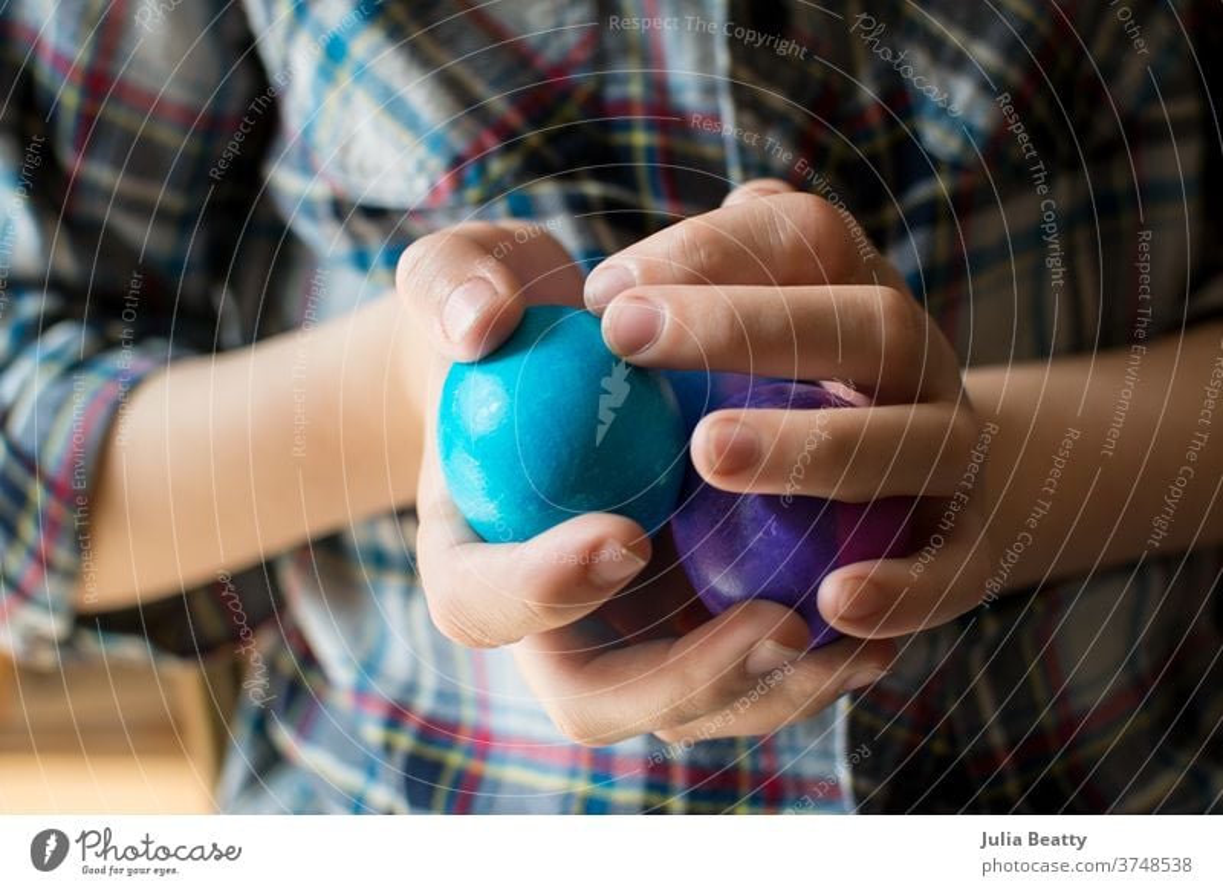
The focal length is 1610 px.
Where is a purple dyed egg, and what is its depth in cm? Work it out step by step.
Position in the image: (781, 526)
Edges: (684, 566), (910, 499)
Span in pixels = √((910 - 684)² + (566 - 499)²) = 236 px
Actual span ≈ 4.4 cm
Depth = focal length × actual span / span in pixels = 1610 × 4.4 / 236 = 30.0 cm
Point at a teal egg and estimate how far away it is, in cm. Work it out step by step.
Position in the image: (557, 432)
Edges: (437, 422), (685, 441)
Span in pixels = √((685 - 437)² + (441 - 422)²) = 249 px
Actual span ≈ 4.5 cm
Depth = focal length × actual span / span in pixels = 1610 × 4.5 / 249 = 29.1 cm
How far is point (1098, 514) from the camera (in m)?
0.384
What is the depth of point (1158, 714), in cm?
39.7
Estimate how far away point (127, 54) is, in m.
0.374
